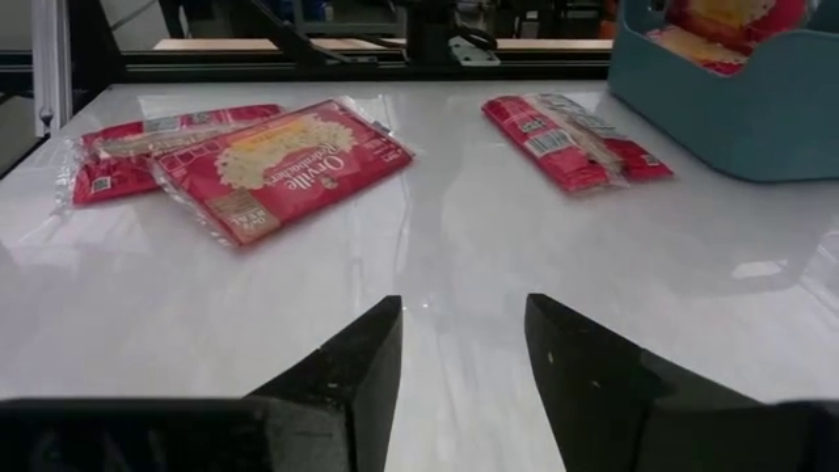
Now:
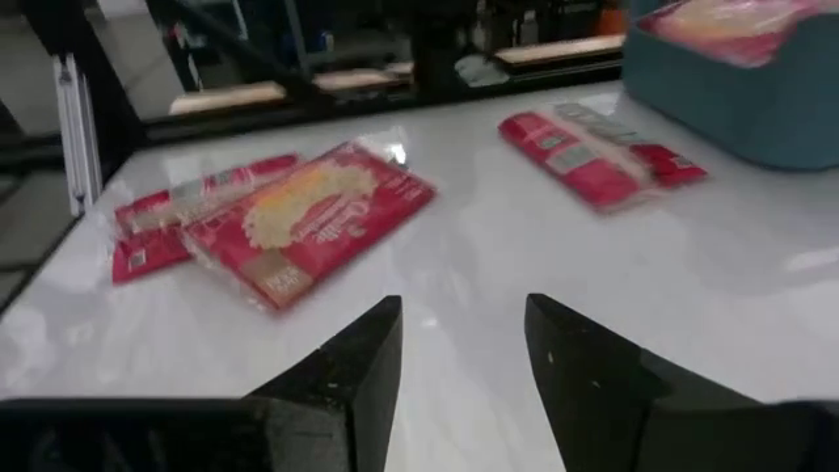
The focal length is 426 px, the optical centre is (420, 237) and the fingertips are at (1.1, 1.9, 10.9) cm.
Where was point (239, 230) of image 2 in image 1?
[211, 166]
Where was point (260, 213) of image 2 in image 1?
[234, 153]
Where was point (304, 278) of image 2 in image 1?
[271, 220]
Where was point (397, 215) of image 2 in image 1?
[373, 174]
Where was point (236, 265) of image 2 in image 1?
[204, 199]
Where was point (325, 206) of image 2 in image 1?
[302, 156]
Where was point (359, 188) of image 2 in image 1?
[338, 143]
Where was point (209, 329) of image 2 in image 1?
[166, 260]
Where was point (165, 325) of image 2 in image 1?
[123, 250]
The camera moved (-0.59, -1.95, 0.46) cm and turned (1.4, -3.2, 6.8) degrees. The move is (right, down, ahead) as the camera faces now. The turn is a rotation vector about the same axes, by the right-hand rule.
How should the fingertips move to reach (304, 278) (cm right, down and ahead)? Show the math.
Same point in image 1: (271, 220)
Lens distortion: small
Corrected for the turn = (271, 220) rotated by (-1.4, 3.2, -6.8) degrees = (297, 247)
Disparity in y = 247 - 278 = -31 px
Pixels from centre = 247 - 237 = 10 px
Depth = (focal length * move down - pixels from centre * move ahead) / disparity = (426 * (-1.95) - 10 * 0.46) / (-31) = (-830.7 - 4.6) / (-31) = -835.3 / (-31) = 26.9 cm
Right of the camera = (x - centre x) * depth / focal length = (304 - 420) * 26.9 / 426 = -7.3 cm
Down from the camera = (y - centre y) * depth / focal length = (278 - 237) * 26.9 / 426 = 2.6 cm
From the fingertips = (right, down, depth) - fingertips = (-7.3, 2.6, 26.9) - (1.1, 1.9, 10.9) = (-8.4, 0.7, 16.0) cm
Is that point where the fingertips would close? no
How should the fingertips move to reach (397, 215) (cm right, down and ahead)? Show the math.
Same point in image 1: (373, 174)
Lens distortion: small
Corrected for the turn = (373, 174) rotated by (-1.4, 3.2, -6.8) degrees = (391, 189)
Disparity in y = 189 - 215 = -26 px
Pixels from centre = 189 - 237 = -48 px
Depth = (focal length * move down - pixels from centre * move ahead) / disparity = (426 * (-1.95) - (-48) * 0.46) / (-26) = (-830.7 - (-22.08)) / (-26) = -808.62 / (-26) = 31.1 cm
Right of the camera = (x - centre x) * depth / focal length = (397 - 420) * 31.1 / 426 = -1.7 cm
Down from the camera = (y - centre y) * depth / focal length = (215 - 237) * 31.1 / 426 = -1.6 cm
From the fingertips = (right, down, depth) - fingertips = (-1.7, -1.6, 31.1) - (1.1, 1.9, 10.9) = (-2.8, -3.5, 20.2) cm
Is that point where the fingertips would close? no
